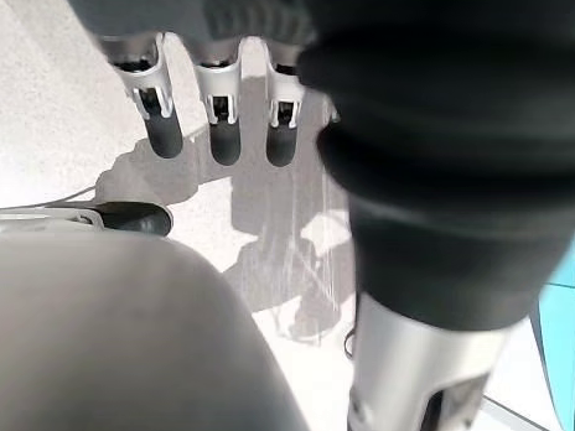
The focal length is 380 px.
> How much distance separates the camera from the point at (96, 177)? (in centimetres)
The point at (96, 177) appears at a camera distance of 59.4 cm.
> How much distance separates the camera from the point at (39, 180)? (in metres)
From where the picture was taken, the point at (39, 180) is about 0.562 m away.
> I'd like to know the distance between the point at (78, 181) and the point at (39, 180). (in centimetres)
The estimated distance from the point at (39, 180) to the point at (78, 181) is 5.5 cm.
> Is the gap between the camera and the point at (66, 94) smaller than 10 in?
nope
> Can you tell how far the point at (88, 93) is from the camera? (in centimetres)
Relative to the camera, the point at (88, 93) sits at a depth of 58.9 cm.
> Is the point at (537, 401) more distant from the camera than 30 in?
nope
